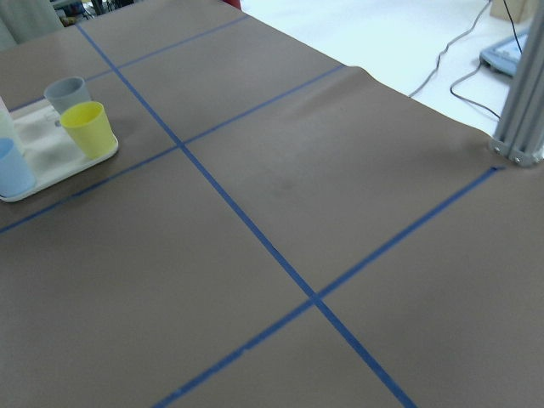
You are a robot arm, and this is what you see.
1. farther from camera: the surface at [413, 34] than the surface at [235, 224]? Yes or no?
Yes.
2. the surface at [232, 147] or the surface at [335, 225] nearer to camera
The surface at [335, 225].
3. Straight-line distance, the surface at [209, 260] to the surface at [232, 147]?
24.5 cm.
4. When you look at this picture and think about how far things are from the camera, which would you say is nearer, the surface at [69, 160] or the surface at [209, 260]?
The surface at [209, 260].
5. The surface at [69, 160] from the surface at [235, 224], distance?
38.3 cm.
